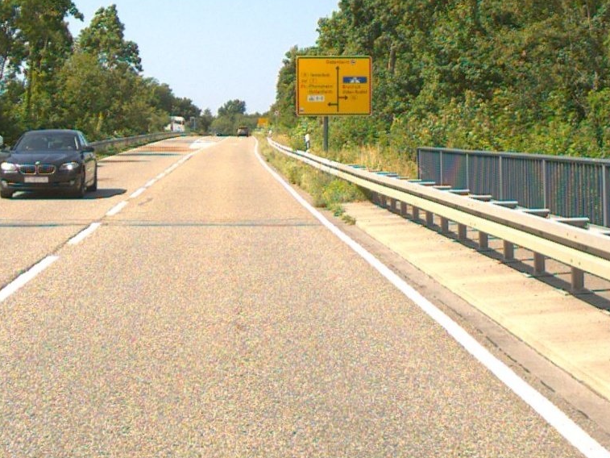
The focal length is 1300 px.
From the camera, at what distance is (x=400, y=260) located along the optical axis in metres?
14.7

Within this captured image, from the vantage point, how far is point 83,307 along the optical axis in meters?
10.8

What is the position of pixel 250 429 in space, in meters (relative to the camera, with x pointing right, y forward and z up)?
(-0.27, 6.51, -0.94)

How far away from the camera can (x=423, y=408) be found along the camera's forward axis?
7154 millimetres

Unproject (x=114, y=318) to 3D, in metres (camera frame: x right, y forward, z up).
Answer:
(-1.48, 10.10, -0.66)

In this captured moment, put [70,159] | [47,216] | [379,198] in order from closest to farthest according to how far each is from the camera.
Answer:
[47,216] → [379,198] → [70,159]

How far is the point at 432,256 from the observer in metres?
14.4

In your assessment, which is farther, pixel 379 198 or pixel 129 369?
pixel 379 198

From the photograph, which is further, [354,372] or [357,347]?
[357,347]

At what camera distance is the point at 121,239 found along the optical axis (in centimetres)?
1727

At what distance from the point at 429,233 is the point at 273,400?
33.9 feet

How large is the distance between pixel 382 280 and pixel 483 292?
5.23 ft

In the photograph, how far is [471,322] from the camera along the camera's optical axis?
10.1m

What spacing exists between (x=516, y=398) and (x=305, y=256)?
798 centimetres

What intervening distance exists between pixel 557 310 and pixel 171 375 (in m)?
3.49

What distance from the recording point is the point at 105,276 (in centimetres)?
1289

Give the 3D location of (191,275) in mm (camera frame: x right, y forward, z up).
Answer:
(-1138, 13049, -440)

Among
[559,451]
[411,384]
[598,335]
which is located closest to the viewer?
[559,451]

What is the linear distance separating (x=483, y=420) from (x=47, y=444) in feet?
7.22

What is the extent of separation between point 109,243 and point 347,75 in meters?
41.3

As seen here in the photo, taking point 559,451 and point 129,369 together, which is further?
point 129,369

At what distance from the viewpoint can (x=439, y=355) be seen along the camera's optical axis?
28.6 feet

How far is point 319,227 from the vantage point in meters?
19.8
